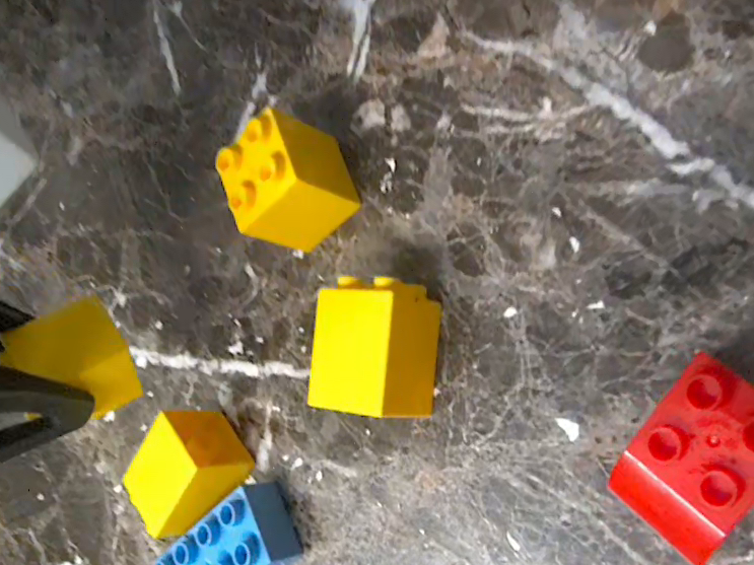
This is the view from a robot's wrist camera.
### How far should the jaws open to grab the yellow lego brick near 286,181? Roughly is fine. Reply in plain English.
That'd be about 47 mm.

### How much distance separates the camera from the blue brick near 238,548? Roughly is fine. Reply in plain English.
Estimated at 265 mm.

